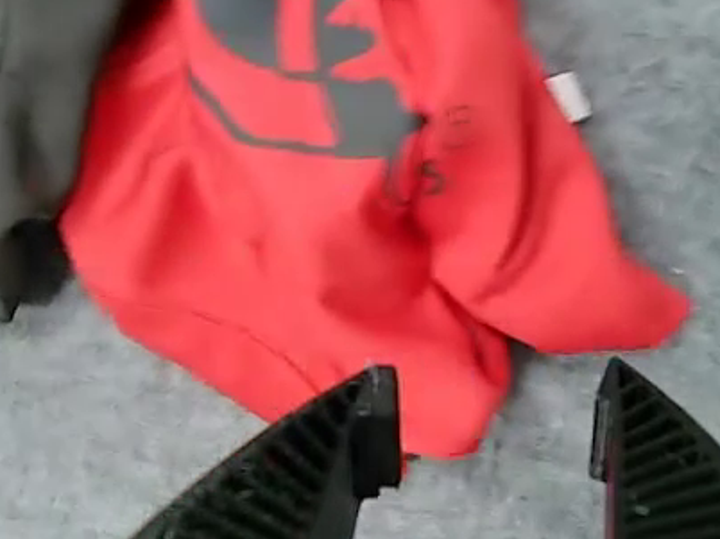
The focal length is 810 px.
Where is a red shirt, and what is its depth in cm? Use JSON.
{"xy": [339, 178], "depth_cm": 19.7}
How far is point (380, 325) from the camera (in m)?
0.216
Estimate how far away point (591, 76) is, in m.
0.238
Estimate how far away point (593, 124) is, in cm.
24.5
